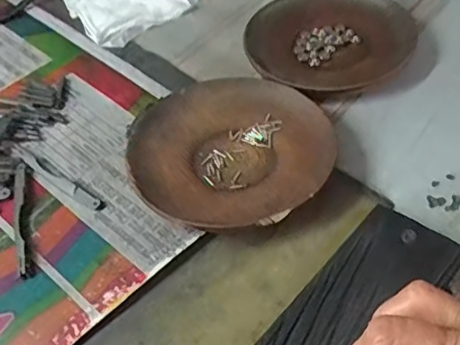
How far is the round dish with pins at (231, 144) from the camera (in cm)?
31.6
